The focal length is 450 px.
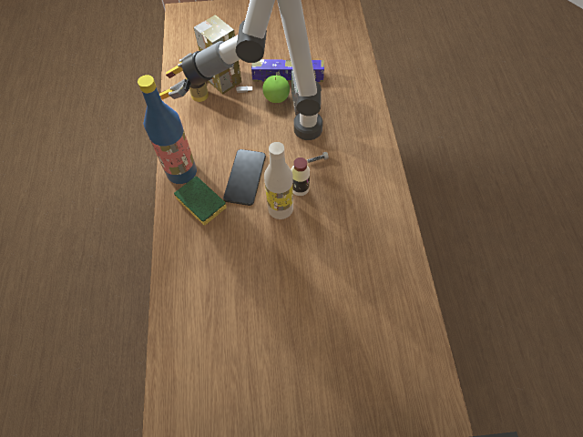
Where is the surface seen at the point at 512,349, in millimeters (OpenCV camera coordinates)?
(841, 498, 1732)

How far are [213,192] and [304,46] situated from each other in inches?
15.08

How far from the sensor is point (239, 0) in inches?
56.39

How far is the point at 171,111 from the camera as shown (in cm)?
94.1

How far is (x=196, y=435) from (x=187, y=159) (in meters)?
0.580

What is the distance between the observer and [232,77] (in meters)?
1.226

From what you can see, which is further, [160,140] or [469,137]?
[469,137]

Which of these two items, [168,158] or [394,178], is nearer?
[168,158]

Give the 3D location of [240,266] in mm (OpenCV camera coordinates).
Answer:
(-113, 105, 1002)

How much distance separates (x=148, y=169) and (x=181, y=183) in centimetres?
112.8

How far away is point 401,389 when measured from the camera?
34.51 inches

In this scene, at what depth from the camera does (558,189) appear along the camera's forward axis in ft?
6.781

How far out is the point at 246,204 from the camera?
107.1 cm

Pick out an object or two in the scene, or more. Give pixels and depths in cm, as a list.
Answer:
- bottle (301, 177): 101.9 cm

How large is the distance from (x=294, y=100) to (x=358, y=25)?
1.283 feet

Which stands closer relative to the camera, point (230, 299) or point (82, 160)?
point (230, 299)

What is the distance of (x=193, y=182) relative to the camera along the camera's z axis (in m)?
1.080

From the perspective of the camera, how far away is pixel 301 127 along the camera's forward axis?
1.142 m
